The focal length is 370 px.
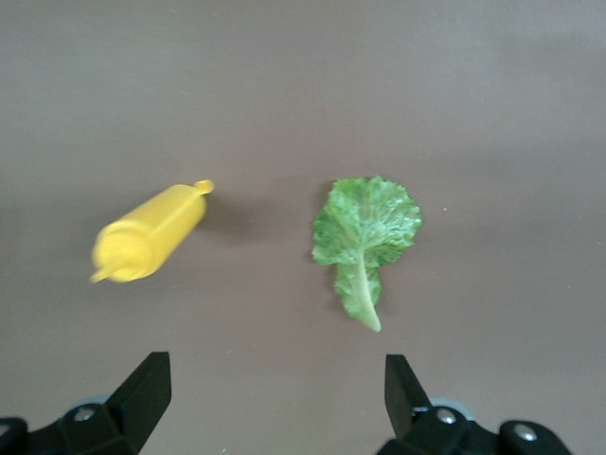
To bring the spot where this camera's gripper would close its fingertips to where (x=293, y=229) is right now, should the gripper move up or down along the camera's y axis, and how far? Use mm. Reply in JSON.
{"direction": "up", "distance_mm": 59}

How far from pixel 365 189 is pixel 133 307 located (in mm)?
310

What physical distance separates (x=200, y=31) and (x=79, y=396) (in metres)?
0.482

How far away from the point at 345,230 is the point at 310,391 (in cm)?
23.9

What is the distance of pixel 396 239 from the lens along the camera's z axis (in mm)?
401

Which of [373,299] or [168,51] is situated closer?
[168,51]

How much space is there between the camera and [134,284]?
1.425ft

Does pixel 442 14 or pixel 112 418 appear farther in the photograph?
pixel 442 14

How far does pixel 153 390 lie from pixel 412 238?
34.0 cm

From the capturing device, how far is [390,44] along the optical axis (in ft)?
1.163

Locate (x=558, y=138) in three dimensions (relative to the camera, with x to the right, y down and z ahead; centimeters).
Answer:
(26.9, -9.6, 38.6)

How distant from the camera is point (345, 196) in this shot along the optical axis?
1.269 ft

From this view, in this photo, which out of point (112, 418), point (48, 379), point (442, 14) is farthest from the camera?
point (48, 379)

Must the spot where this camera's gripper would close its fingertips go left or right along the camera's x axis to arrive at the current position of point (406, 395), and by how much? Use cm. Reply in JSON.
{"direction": "right", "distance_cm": 4.3}

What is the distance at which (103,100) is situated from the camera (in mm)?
367

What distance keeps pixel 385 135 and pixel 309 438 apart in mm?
427

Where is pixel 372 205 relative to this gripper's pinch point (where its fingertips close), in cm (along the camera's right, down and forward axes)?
(8.2, -8.5, 22.8)

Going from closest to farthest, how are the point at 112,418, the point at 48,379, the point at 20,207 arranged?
the point at 112,418 → the point at 20,207 → the point at 48,379

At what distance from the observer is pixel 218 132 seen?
0.378 metres

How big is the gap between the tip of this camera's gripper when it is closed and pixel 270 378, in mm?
349

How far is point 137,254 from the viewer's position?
0.856 ft

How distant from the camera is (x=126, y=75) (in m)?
0.360

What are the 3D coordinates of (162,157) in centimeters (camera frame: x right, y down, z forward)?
(-15.1, -7.5, 38.6)

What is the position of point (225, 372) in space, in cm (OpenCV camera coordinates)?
(-10.4, 18.7, 47.8)

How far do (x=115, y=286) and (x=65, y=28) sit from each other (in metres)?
0.274

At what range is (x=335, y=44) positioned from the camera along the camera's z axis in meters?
0.354

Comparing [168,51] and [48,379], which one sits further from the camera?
[48,379]
